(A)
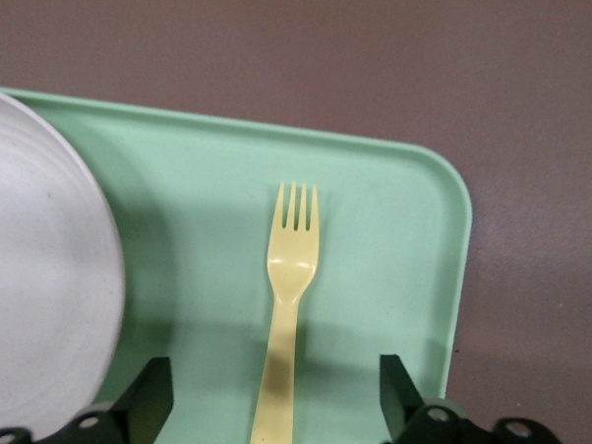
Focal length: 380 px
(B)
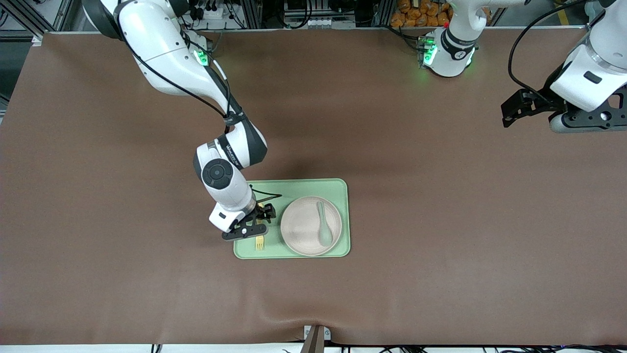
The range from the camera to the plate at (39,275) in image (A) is 18.9 cm.
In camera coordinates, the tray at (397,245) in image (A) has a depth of 19.1 cm.
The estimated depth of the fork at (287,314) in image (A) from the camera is 18.7 cm.
